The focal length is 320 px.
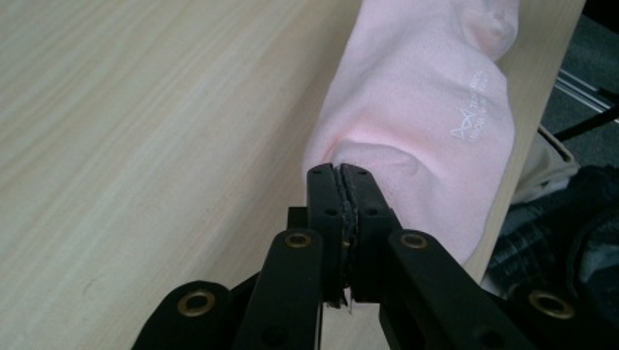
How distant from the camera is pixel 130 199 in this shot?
0.17 m

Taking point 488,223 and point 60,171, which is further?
point 488,223

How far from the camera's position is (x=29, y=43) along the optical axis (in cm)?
19.8

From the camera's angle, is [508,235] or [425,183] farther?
[508,235]

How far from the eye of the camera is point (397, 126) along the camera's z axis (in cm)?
11.6

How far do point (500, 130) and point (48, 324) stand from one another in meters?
0.21

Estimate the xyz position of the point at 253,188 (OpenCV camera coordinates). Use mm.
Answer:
(-32, 8, 183)

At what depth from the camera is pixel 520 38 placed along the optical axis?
0.25 m

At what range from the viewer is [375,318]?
168 mm

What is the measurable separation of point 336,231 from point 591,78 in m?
1.40

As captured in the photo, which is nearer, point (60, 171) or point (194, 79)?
point (60, 171)

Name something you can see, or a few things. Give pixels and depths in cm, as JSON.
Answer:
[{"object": "pink fabric", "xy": [429, 110], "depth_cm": 11.6}]

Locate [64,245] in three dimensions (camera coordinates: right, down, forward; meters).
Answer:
(-0.125, 0.037, 0.162)

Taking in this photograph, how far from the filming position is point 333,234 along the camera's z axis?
80mm

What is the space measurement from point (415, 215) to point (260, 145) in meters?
0.12

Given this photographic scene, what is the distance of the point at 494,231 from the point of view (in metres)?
0.19

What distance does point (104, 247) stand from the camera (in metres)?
0.16
